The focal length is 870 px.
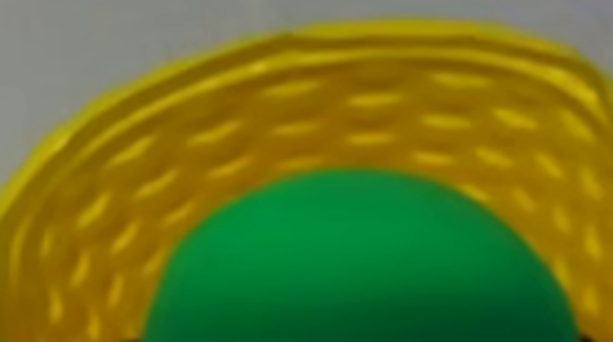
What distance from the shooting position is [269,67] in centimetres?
23.5

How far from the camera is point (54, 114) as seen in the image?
0.34m

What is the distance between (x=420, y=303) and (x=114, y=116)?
14.2 cm

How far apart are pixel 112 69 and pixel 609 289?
0.710 ft

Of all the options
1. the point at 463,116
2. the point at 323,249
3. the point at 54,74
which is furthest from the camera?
the point at 54,74

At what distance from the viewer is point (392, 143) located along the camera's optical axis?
0.27 m

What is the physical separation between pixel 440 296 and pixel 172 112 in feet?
0.48

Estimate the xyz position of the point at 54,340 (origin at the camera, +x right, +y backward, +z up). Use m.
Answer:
(-0.068, -0.223, -0.045)

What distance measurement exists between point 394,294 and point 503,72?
0.15 m

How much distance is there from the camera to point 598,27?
34.4 centimetres

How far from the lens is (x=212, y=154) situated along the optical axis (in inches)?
10.22

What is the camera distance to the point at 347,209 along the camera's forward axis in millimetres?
113

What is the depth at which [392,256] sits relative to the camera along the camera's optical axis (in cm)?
10.7

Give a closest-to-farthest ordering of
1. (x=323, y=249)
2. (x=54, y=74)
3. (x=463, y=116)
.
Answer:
(x=323, y=249), (x=463, y=116), (x=54, y=74)

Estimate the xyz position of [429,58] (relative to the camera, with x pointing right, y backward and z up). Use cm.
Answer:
(3.4, -23.8, 3.1)

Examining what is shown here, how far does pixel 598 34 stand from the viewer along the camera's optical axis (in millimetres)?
344

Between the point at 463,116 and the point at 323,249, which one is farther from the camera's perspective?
the point at 463,116

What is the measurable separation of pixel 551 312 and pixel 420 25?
0.13 meters

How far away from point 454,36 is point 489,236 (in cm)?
12.5

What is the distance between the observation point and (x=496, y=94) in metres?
0.25

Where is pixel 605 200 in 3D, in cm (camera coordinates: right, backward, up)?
(8.5, -23.7, -0.9)
